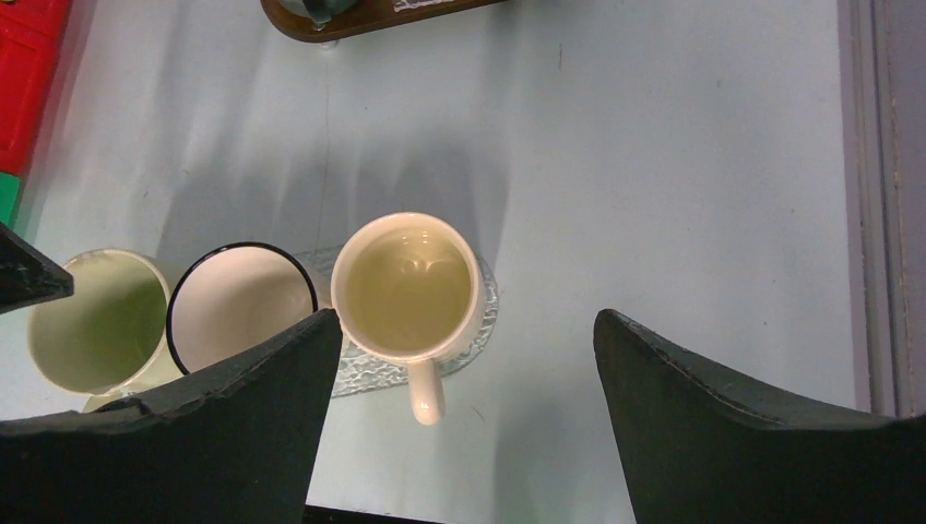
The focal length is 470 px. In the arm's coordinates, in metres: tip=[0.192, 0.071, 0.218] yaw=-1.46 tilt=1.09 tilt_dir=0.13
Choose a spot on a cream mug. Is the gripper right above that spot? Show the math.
Cream mug: at (406, 277)
Where the gripper would land: (479, 343)
Gap right in the image: about -0.055 m
Gap up in the image: about 0.048 m
Image right, in the arm's axes = (cos(yaw), sin(yaw)) = (cos(-1.46), sin(-1.46)) = (0.111, -0.994)
Image up, in the arm's axes = (-sin(yaw), cos(yaw)) = (0.994, 0.111)
Move = gap right * image right + gap up * image up = -0.055 * (0.111, -0.994) + 0.048 * (0.994, 0.111) = (0.042, 0.060) m
Goal = tip + move = (0.192, 0.071) + (0.042, 0.060) = (0.234, 0.131) m
Distance to move = sqrt(0.042^2 + 0.060^2) = 0.073 m
Lined up (within 0.02 m)? 0.073 >= 0.02, so no
